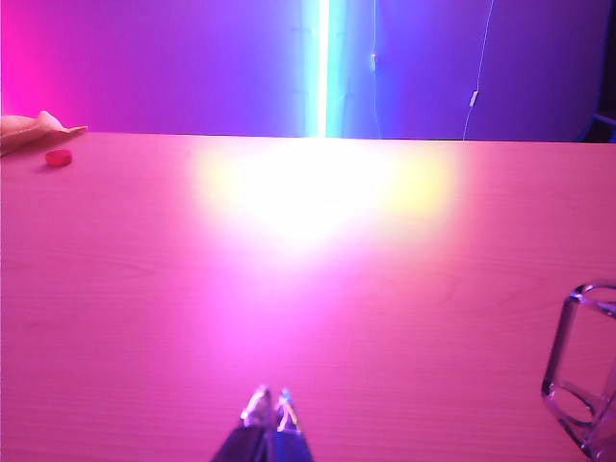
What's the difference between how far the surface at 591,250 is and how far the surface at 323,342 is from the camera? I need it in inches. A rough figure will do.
~4 in
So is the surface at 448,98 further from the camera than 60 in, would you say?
Yes
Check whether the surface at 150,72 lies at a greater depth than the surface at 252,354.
Yes
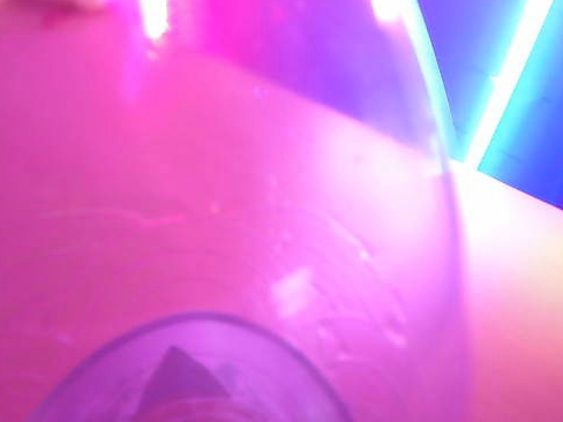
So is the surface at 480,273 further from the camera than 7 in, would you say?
Yes
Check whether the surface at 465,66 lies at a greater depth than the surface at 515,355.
Yes
